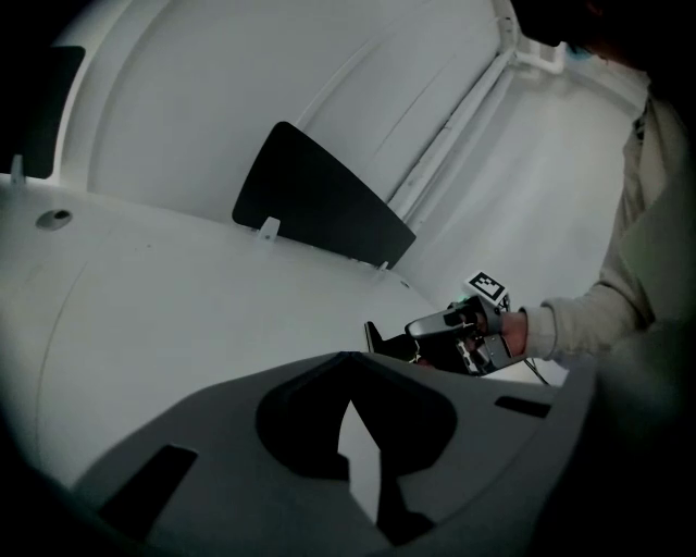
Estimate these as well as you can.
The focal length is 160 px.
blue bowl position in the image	not found
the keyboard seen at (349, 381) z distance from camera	no keyboard in view
farthest of the point at (308, 280) and the point at (423, 309)	the point at (423, 309)
